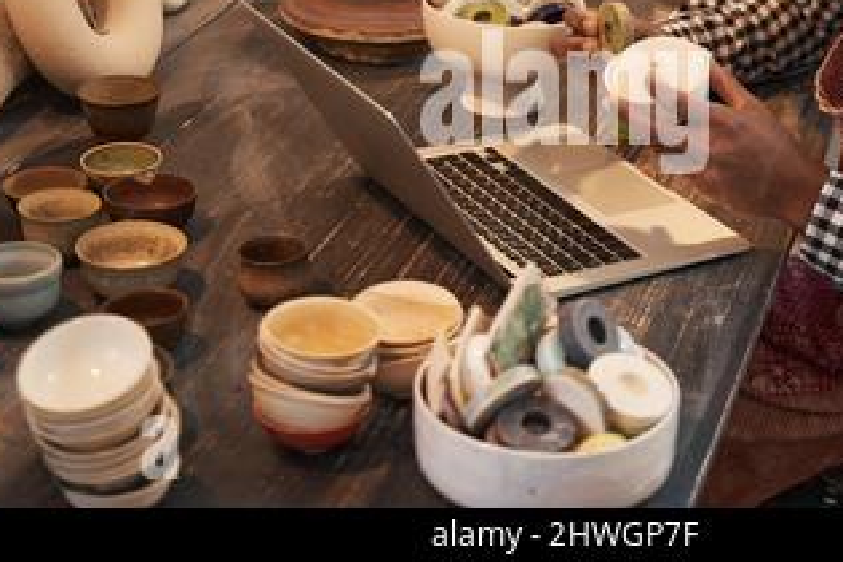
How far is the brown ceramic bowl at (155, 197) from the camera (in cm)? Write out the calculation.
Edges: (103, 192), (196, 203)
Physical size: about 8.1 cm
Size in pixels = sqrt((196 - 103)^2 + (203 - 192)^2) = 94 px
Focal length: about 1300 px
Distance = focal length * physical size / size in pixels = 1300 * 8.1 / 94 = 112.0 cm
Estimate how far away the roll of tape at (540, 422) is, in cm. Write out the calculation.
Edges: (490, 424), (581, 433)
Physical size: about 5.8 cm
Size in pixels = sqrt((581 - 490)^2 + (433 - 424)^2) = 91 px
Distance = focal length * physical size / size in pixels = 1300 * 5.8 / 91 = 82.9 cm
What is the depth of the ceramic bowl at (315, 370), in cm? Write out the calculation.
Edges: (258, 366), (376, 370)
Physical size: about 7.8 cm
Size in pixels = sqrt((376 - 258)^2 + (370 - 366)^2) = 118 px
Distance = focal length * physical size / size in pixels = 1300 * 7.8 / 118 = 85.9 cm
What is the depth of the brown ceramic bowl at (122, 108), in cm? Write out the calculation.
Edges: (77, 98), (159, 98)
Physical size: about 8.0 cm
Size in pixels = 159 - 77 = 82 px
Distance = focal length * physical size / size in pixels = 1300 * 8.0 / 82 = 126.8 cm
